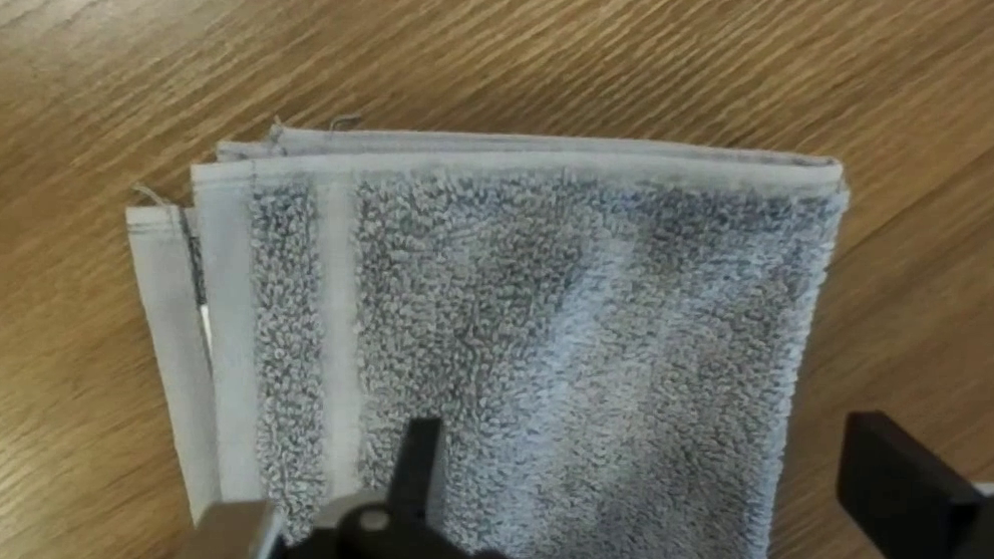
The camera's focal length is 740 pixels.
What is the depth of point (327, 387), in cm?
20.7
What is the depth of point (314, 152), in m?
0.183
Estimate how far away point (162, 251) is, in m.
0.195
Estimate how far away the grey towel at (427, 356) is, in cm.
20.2
